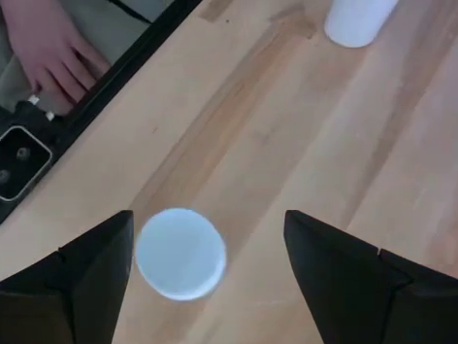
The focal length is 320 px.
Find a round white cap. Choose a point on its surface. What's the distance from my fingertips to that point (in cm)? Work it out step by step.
Where the fingertips would meet: at (217, 228), depth ~ 10.9 cm
Round white cap: at (179, 253), depth ~ 14.1 cm
Ahead = object depth - fingertip depth = 14.1 - 10.9 = 3.2 cm
Right of the fingertips ~ -1.3 cm
Down from the fingertips ~ 1.6 cm
Straight-line distance = sqrt(ahead**2 + right**2 + down**2) = sqrt(3.2**2 + (-1.3)**2 + 1.6**2) = 3.8 cm
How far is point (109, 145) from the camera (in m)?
0.228
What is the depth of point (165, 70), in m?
0.248
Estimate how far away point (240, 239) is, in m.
0.199
